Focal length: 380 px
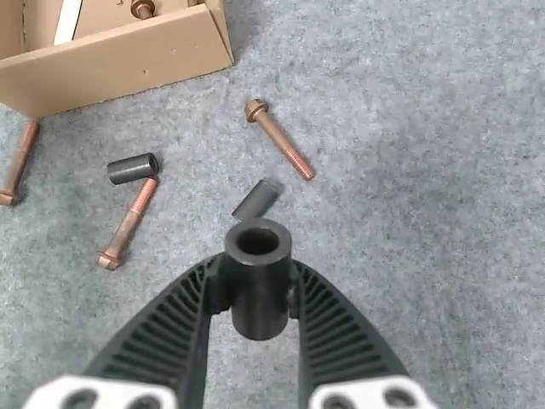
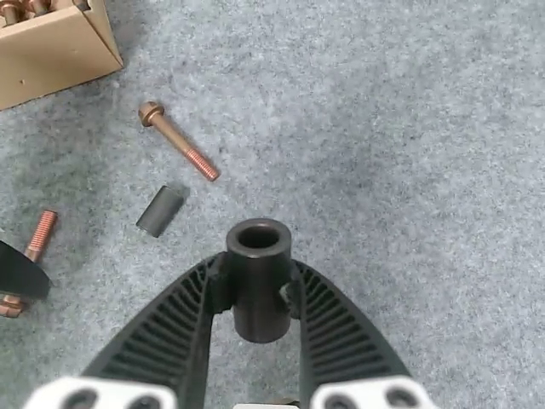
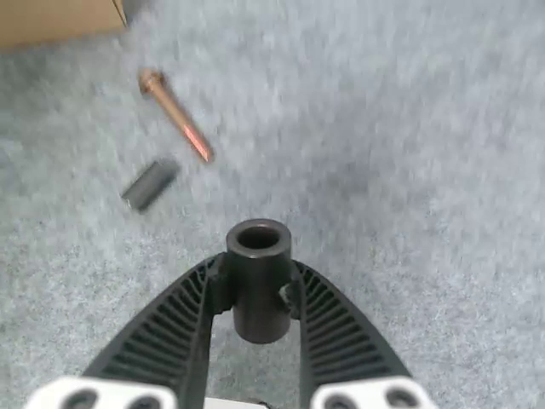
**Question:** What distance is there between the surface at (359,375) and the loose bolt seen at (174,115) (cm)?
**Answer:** 23.1

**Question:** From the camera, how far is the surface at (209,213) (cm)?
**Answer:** 26.8

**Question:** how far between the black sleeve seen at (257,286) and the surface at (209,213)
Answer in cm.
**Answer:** 15.6

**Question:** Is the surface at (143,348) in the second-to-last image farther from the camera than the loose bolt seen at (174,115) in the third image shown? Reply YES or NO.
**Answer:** NO.

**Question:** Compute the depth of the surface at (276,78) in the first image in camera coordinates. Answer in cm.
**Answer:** 31.4

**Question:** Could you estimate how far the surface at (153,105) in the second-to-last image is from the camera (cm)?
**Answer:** 28.3

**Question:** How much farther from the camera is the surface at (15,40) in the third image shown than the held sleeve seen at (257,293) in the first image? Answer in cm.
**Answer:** 15.1

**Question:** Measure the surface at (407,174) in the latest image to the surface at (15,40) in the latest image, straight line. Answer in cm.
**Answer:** 29.7

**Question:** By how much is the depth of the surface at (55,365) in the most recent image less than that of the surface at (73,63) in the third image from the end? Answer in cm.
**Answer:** 3.8

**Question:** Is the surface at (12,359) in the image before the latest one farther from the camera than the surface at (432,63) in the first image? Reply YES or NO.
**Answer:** NO.

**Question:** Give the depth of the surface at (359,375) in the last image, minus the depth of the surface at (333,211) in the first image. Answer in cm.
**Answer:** -19.9

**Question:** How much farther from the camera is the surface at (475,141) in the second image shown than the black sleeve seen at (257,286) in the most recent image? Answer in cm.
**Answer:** 17.7

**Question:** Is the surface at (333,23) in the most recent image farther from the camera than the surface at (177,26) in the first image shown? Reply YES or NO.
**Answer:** YES.

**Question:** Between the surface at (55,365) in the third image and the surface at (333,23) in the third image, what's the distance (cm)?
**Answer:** 31.2

